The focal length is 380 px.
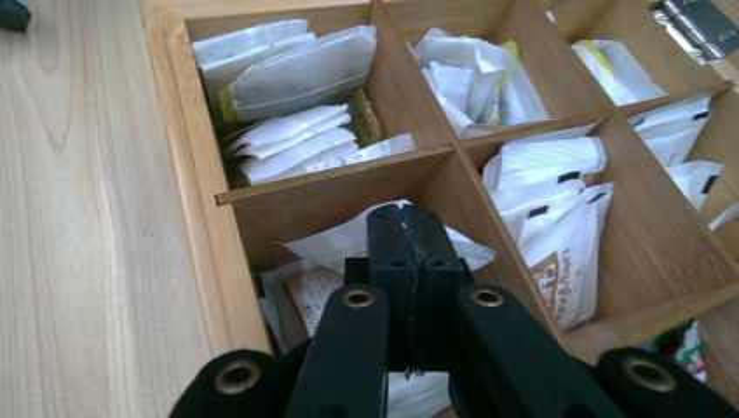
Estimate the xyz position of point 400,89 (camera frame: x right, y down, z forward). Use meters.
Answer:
(0.012, -0.044, 0.139)

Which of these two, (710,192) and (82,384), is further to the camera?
(710,192)

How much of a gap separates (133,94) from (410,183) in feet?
0.52

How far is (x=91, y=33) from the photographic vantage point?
20.5 centimetres

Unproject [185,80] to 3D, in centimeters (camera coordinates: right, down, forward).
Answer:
(-5.4, -3.8, 11.2)

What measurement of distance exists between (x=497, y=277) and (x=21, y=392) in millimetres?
166

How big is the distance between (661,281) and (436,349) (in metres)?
0.11

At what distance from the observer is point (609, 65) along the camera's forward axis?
0.630ft

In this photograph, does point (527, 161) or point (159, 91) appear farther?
point (527, 161)

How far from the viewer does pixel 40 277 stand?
0.15 metres

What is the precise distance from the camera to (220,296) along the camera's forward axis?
8.8 cm

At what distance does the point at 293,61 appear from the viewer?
131 millimetres

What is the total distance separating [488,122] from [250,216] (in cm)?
10.7

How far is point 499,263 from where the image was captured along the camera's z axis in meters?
0.11

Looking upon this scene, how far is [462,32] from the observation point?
0.567ft

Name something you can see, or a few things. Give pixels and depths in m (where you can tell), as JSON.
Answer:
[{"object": "white sachet", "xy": [337, 244]}, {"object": "metal hinge", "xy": [692, 20], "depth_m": 0.176}]

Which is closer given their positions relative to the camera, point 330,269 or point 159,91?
point 159,91

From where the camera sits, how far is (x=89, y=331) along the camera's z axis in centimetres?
14.4
